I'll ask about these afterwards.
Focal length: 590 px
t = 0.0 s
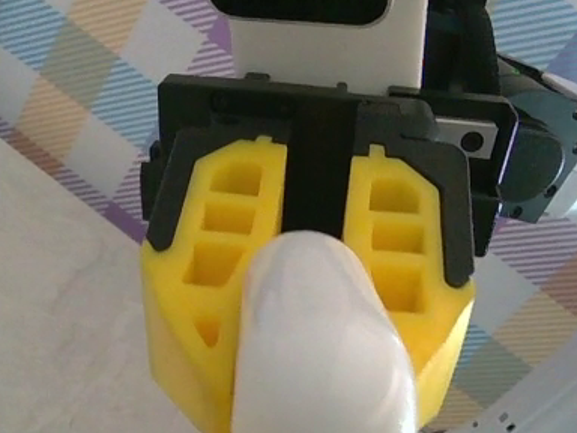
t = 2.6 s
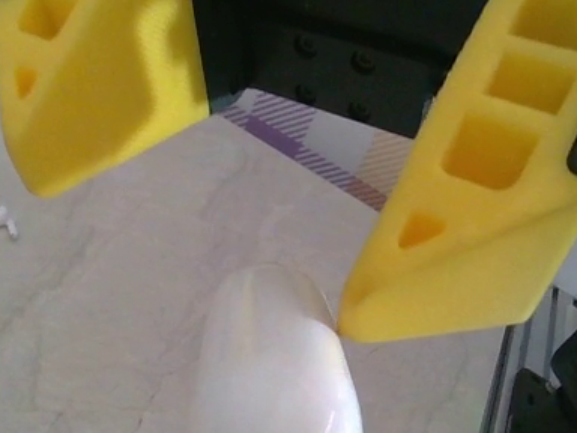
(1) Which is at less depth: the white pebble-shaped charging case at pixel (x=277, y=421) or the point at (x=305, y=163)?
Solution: the white pebble-shaped charging case at pixel (x=277, y=421)
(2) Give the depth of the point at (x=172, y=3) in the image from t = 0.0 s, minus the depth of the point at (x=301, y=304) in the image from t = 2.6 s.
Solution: 27.0 inches
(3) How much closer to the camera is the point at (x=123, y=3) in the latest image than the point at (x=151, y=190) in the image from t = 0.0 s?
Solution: 2.3 inches
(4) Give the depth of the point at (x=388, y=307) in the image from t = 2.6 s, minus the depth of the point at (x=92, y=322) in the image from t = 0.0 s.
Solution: -19.8 inches
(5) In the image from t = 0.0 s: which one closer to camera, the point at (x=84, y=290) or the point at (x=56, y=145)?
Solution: the point at (x=84, y=290)
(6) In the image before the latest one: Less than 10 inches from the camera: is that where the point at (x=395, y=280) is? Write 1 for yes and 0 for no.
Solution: 1
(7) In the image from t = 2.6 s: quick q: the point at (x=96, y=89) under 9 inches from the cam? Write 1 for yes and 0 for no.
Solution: 1
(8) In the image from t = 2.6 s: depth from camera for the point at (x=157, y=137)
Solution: 5.3 inches
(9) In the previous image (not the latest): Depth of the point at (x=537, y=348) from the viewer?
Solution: 30.3 inches
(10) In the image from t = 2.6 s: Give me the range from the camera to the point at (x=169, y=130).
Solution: 5.5 inches
